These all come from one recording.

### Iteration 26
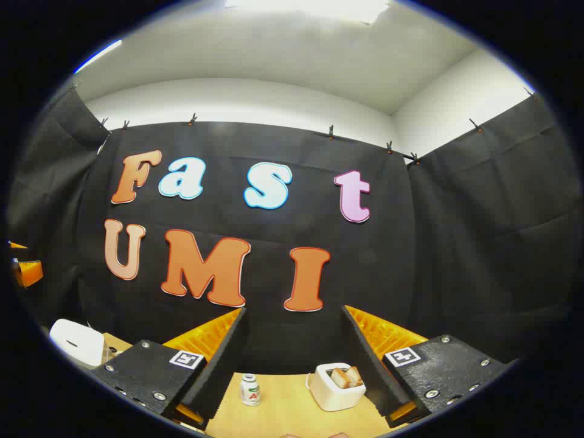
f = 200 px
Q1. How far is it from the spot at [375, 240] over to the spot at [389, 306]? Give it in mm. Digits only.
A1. 360


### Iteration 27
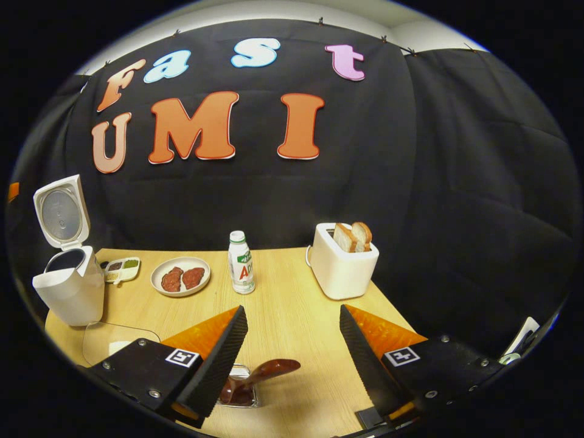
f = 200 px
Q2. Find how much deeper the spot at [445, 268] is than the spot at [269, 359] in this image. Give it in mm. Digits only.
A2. 286

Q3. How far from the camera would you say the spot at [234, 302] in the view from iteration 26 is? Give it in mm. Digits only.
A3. 639

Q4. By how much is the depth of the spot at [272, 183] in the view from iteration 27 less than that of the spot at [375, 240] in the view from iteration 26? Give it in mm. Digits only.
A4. 112

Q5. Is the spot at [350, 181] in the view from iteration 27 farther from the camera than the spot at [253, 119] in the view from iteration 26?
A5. No.

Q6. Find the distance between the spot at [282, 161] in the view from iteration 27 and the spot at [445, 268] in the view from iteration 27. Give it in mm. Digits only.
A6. 793

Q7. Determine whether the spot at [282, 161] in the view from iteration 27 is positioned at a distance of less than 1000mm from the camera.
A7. Yes.

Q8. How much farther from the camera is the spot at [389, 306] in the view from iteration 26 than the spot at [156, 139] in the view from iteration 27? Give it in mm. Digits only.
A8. 160

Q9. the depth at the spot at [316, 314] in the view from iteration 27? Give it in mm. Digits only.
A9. 414

